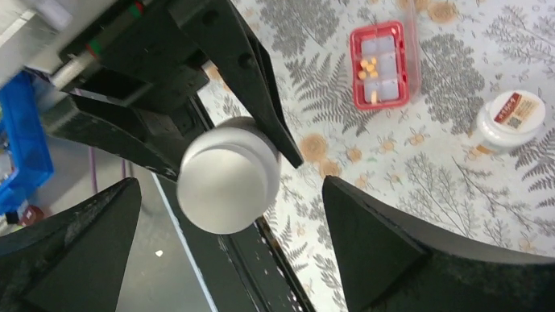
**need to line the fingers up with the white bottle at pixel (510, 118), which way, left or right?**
Right

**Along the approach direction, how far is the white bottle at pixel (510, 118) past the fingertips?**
126 mm

